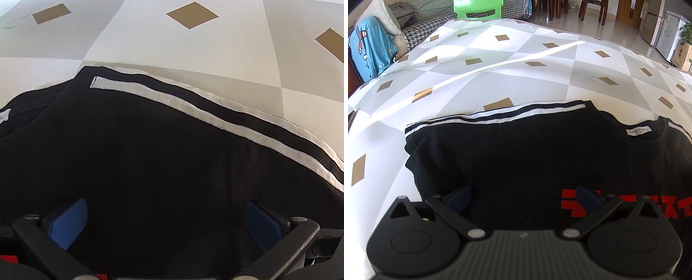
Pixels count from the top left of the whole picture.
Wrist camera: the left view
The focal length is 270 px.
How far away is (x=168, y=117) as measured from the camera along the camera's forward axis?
0.183 meters

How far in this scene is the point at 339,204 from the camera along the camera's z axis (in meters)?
0.154

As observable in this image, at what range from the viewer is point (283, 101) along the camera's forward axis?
20.5 centimetres

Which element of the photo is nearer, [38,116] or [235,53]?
[38,116]

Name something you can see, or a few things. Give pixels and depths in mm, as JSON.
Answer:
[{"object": "shirt", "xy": [162, 162], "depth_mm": 170}, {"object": "folded striped sleeve", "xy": [236, 121], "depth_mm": 184}]

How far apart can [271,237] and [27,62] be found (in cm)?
24.0

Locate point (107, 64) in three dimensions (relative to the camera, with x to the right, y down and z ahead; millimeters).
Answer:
(-53, -63, 216)

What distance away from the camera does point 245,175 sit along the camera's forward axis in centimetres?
16.6

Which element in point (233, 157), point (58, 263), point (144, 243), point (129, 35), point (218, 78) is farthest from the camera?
point (129, 35)

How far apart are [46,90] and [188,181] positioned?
127 mm

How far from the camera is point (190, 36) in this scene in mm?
243

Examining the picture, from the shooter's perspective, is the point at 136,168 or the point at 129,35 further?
the point at 129,35

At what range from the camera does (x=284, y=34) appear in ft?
0.843

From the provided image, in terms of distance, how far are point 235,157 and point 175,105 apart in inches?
2.14

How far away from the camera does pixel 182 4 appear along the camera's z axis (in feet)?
0.921

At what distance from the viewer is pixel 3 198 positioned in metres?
0.157

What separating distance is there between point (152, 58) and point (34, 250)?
7.40 inches

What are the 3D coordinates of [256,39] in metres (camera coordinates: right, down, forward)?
(0.084, -0.098, 0.247)
